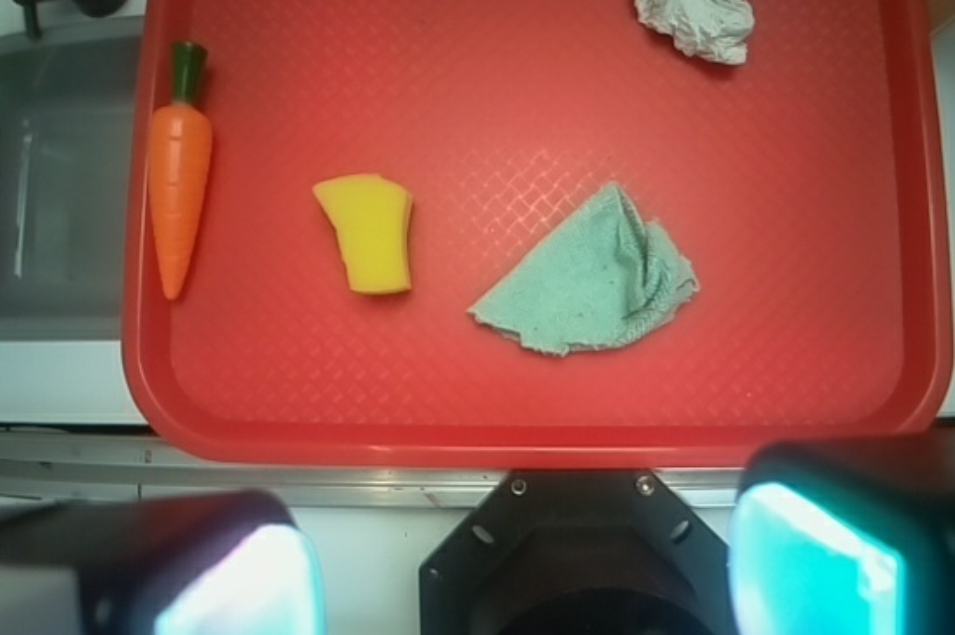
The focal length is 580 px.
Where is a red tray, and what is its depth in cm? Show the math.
Pixel: (543, 440)
Edges: (131, 183), (941, 183)
Size in the image = 941 − 131 = 810 px
Real size ≈ 41.6 cm
Depth = focal length × real size ÷ size in the image = 580 × 41.6 ÷ 810 = 29.8 cm
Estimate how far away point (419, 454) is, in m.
0.273
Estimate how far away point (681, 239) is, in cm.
29.3
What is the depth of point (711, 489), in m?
0.289
